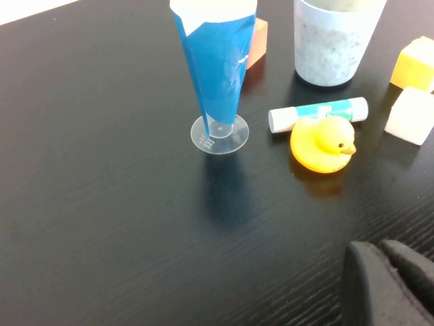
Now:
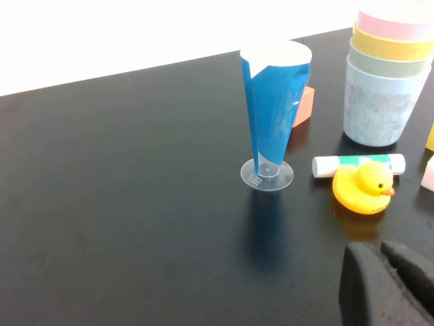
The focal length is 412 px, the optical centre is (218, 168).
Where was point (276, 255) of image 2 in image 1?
[234, 231]
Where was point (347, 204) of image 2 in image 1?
[307, 164]
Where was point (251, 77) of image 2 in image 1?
[187, 34]
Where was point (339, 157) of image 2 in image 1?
[296, 108]
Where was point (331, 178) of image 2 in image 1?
[289, 132]
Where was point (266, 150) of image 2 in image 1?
[215, 112]
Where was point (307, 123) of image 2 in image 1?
[262, 60]
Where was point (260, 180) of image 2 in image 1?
[212, 143]
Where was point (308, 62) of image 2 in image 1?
[253, 13]
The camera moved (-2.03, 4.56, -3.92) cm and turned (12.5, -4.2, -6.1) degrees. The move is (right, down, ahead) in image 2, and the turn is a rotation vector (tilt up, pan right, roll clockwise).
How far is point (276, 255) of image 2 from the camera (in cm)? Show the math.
Same point in image 1: (234, 231)
Lens distortion: small
Without the rotation = (234, 231) rotated by (-12.5, 4.2, 6.1) degrees = (254, 331)
Shift in y = 331 - 255 = 76 px
Pixels from centre = 331 - 168 = 163 px
Depth = (focal length * move down - pixels from centre * move ahead) / shift = (412 * 4.56 - 163 * (-3.92)) / 76 = (1878.72 - (-638.96)) / 76 = 2517.68 / 76 = 33.1 cm
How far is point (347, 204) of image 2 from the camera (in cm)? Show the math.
Same point in image 1: (307, 164)
Lens distortion: small
Without the rotation = (307, 164) rotated by (-12.5, 4.2, 6.1) degrees = (337, 268)
Shift in y = 268 - 204 = 64 px
Pixels from centre = 268 - 168 = 100 px
Depth = (focal length * move down - pixels from centre * move ahead) / shift = (412 * 4.56 - 100 * (-3.92)) / 64 = (1878.72 - (-392)) / 64 = 2270.72 / 64 = 35.5 cm
